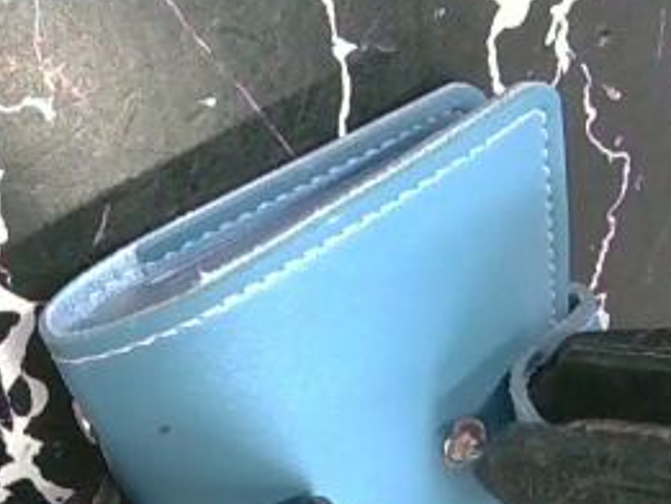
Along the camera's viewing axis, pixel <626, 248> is 19.2 centimetres out.
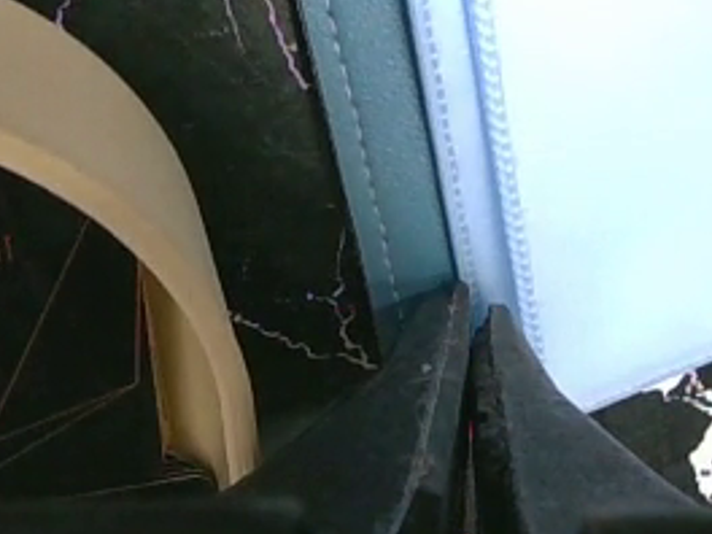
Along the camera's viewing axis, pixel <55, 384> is 12.8 centimetres out.
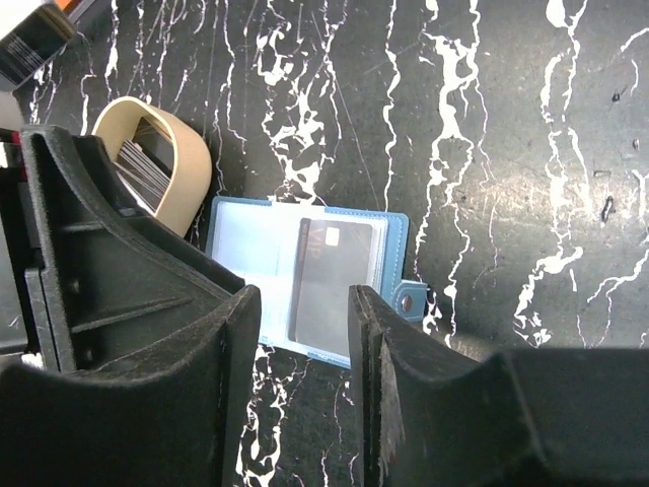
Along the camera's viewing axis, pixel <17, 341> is 15.4 centimetres out.
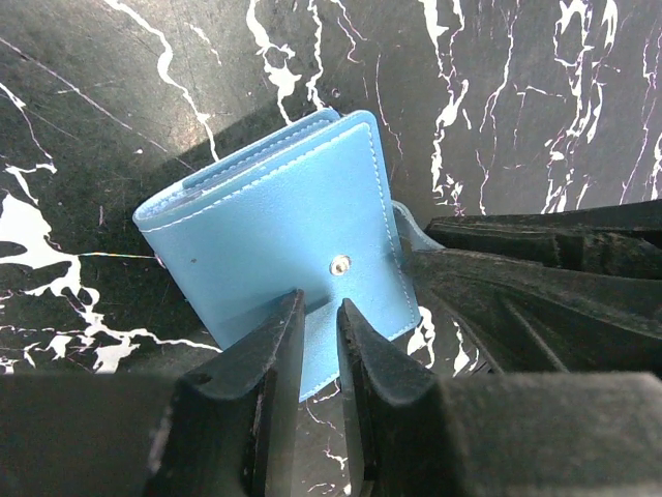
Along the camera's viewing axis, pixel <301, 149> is 11.8 centimetres out.
